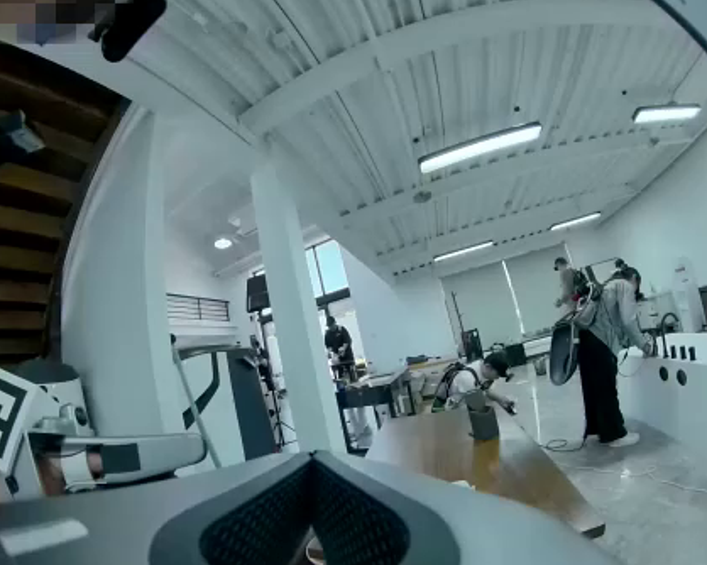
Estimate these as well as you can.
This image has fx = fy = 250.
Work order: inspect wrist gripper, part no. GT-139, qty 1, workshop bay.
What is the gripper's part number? GT-139
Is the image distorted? Yes, it has a wide-angle, fisheye-like distortion that makes straight lines look curved.
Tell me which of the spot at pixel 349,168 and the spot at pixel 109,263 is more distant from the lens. The spot at pixel 349,168.
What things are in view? There are several people, a wooden-topped table, white pillars, ceiling lights, windows, a railing and some cables on the floor.
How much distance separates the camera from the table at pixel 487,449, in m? 0.69 m.
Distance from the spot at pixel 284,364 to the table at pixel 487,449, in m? 1.20 m.
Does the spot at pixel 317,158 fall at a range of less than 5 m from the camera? Yes.
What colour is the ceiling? The ceiling is white.
